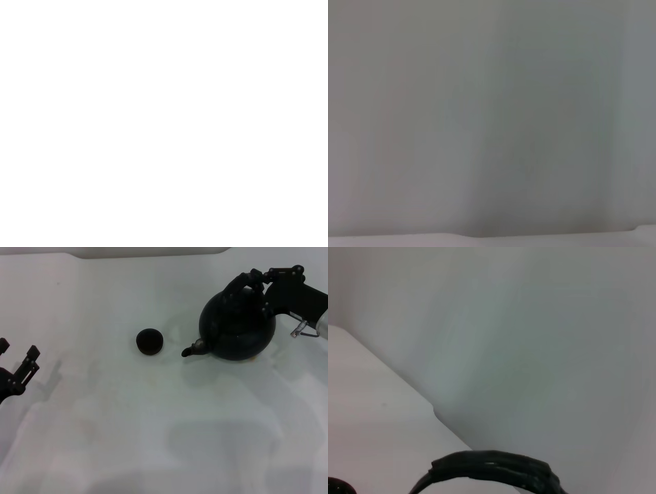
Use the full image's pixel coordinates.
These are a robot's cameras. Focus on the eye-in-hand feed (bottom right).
**What's the depth to the spot at pixel column 560, row 326?
A. 17.0 in B. 10.1 in**
A. 17.0 in

**Distance from the spot at pixel column 609, row 282 to the spot at pixel column 536, row 435?
A. 4.1 in B. 19.3 in C. 8.9 in D. 41.9 in**
C. 8.9 in

**Distance between the spot at pixel column 499, row 312 and the spot at pixel column 524, row 432 please
A. 5.0 in B. 7.6 in**
B. 7.6 in

**How far does the spot at pixel column 514, row 289 lie from the point of view of this shot?
A. 32.5 in B. 19.2 in C. 55.1 in**
B. 19.2 in

**Estimate the distance between the camera and the spot at pixel column 550, row 450.
A. 17.1 in B. 12.0 in C. 24.4 in**
A. 17.1 in

